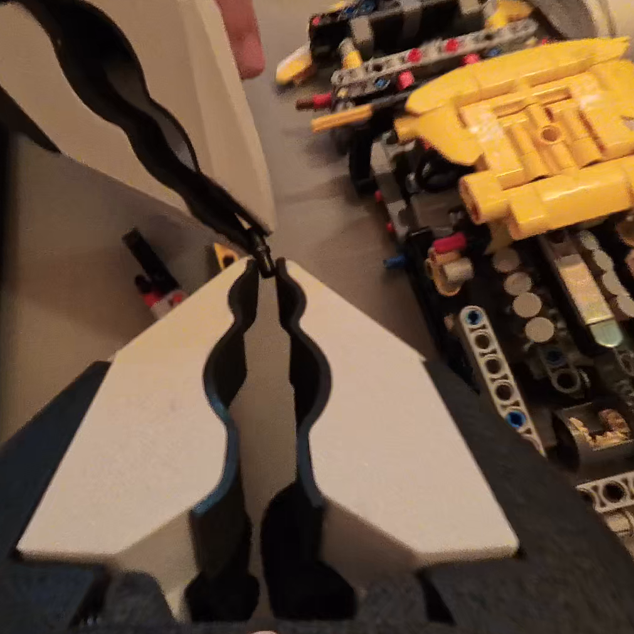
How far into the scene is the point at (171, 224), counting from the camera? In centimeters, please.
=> The camera is 22.2 centimetres from the point at (171, 224).
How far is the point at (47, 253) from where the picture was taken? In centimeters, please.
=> Close to 21.8 centimetres.
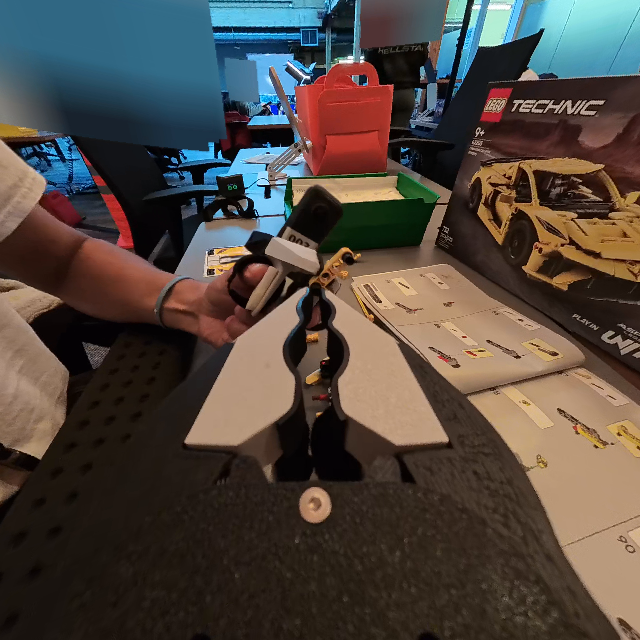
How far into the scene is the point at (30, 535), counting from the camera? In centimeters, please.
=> The camera is 18.8 centimetres from the point at (30, 535).
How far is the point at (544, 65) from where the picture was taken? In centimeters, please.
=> Close to 367.9 centimetres.
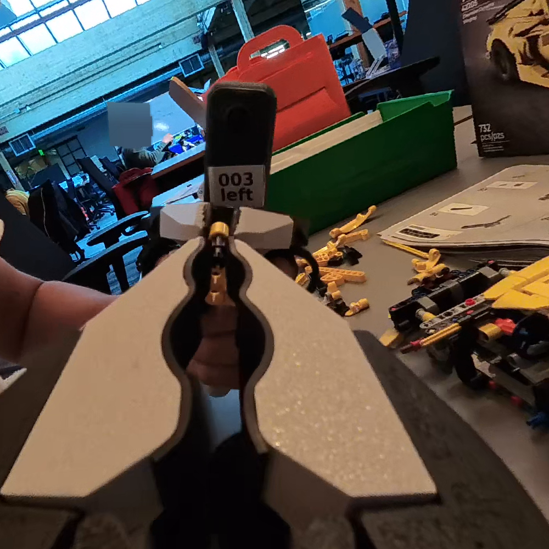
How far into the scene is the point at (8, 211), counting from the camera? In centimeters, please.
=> The camera is 124.7 centimetres from the point at (8, 211).
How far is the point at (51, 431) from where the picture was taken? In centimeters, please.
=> Close to 6.8 centimetres.
